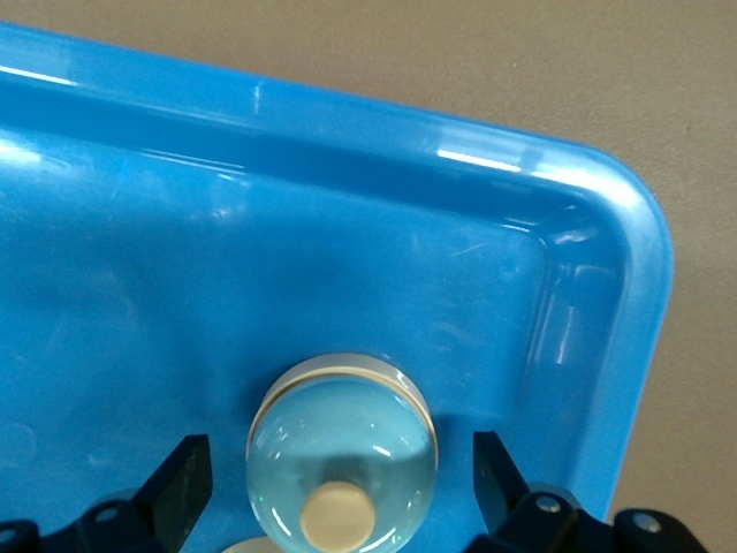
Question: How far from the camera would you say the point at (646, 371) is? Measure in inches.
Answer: 5 in

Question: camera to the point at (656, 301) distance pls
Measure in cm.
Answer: 13 cm

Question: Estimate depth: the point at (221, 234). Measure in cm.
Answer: 15 cm

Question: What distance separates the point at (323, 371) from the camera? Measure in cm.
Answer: 14 cm

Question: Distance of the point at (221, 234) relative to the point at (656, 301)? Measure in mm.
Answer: 134 mm

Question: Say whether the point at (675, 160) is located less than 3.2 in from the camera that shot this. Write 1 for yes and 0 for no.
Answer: 0

